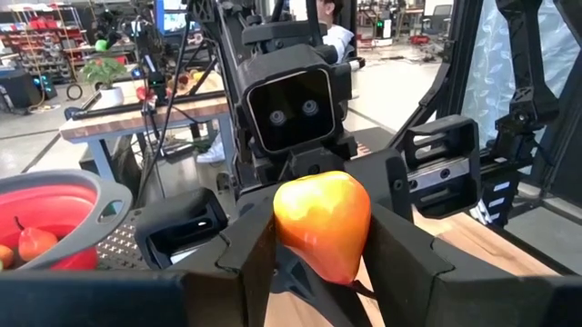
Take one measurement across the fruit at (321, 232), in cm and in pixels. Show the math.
Physical span ~ 3.3 cm
Edges: (321, 173), (321, 277)
Span in the image = 277 - 173 = 104 px
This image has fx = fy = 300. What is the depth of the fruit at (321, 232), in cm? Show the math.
Distance from the camera = focal length * physical span / span in the image = 300 * 3.3 / 104 = 9.5 cm
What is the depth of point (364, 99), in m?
4.189
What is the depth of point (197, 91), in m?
1.584
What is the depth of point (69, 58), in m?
4.974
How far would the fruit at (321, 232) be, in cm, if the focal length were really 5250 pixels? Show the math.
Distance from the camera = focal length * physical span / span in the image = 5250 * 3.3 / 104 = 166.6 cm
